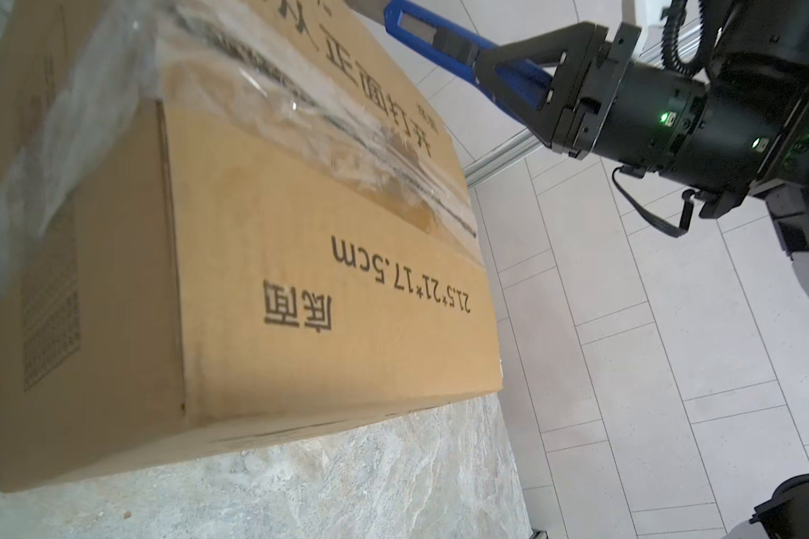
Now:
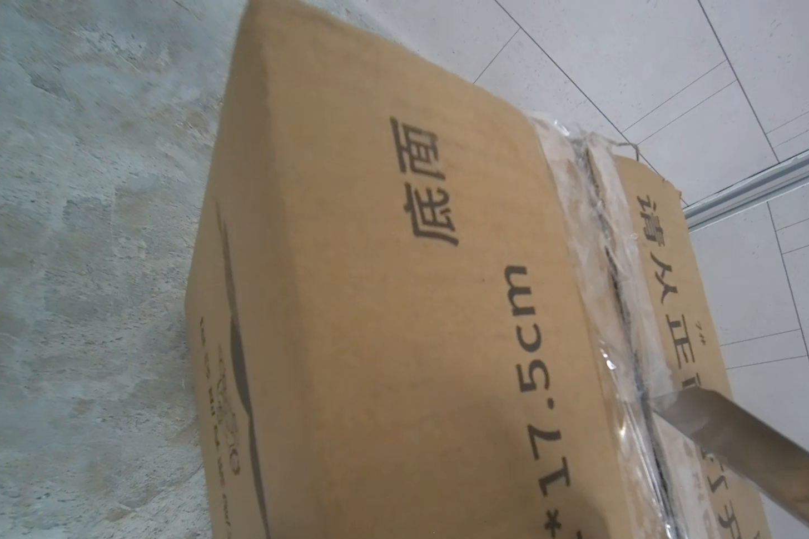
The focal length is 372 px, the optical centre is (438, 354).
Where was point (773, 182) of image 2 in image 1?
[525, 142]
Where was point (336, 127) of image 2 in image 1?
out of view
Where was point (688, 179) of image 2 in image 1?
[471, 137]
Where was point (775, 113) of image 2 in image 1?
hidden
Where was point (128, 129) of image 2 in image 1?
out of view
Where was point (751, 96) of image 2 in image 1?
hidden
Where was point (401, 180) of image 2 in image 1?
out of view
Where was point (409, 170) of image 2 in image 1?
out of view
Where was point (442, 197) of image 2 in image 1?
out of view
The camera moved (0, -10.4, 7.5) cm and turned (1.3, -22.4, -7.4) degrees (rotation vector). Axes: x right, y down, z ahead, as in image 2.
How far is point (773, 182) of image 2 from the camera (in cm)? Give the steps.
Match in image 1: (525, 142)
Lens distortion: small, but non-square pixels can throw off triangulation
Estimated depth ≈ 57.1 cm
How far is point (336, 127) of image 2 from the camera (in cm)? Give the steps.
Match in image 1: out of view, so can't triangulate
Estimated depth ≈ 7.5 cm
